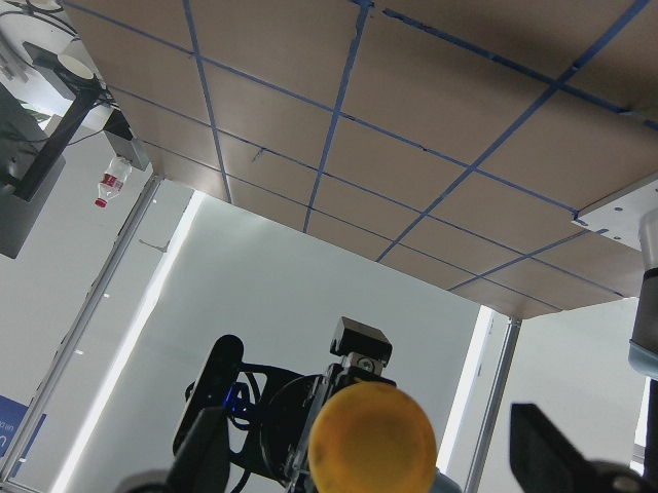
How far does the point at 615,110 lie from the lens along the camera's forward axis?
553mm

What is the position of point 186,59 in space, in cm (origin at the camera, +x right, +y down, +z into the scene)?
(-23.5, -30.6, 77.8)

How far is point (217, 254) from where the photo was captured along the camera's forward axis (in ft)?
7.867

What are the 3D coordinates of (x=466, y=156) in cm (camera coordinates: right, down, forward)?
(21.4, -14.3, 75.7)

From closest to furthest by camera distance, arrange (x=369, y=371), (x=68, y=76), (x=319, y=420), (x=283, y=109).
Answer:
(x=319, y=420)
(x=369, y=371)
(x=283, y=109)
(x=68, y=76)

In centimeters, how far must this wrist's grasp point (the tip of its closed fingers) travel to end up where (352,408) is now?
0.6

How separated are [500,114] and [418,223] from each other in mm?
457

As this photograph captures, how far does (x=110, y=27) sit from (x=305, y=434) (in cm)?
75.5

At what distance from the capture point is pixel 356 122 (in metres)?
0.778

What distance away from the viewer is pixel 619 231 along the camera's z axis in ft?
2.559

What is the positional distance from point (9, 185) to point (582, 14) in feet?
3.968

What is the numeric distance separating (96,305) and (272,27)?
3.277 ft

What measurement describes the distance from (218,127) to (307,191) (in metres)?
0.257

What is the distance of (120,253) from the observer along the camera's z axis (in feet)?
4.435

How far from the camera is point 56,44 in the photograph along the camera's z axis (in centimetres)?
103.2

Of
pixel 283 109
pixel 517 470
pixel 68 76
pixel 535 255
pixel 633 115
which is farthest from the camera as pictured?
pixel 68 76

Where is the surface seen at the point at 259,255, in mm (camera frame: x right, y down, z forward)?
(-359, 44, 2401)

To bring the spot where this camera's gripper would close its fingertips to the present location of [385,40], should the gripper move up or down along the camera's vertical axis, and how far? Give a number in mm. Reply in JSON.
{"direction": "up", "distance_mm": 309}

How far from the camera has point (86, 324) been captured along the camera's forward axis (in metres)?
1.303

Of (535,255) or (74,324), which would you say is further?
(74,324)

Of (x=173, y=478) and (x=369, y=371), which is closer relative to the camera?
(x=173, y=478)

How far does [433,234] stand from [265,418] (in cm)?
85.4

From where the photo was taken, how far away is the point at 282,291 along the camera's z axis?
2.372 meters

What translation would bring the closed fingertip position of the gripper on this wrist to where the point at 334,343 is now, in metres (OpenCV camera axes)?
(-0.010, 0.000, 0.126)

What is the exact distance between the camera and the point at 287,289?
2.375 m

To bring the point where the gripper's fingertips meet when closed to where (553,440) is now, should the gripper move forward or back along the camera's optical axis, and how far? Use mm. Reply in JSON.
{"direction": "back", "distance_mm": 39}

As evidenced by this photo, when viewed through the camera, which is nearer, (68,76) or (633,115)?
(633,115)
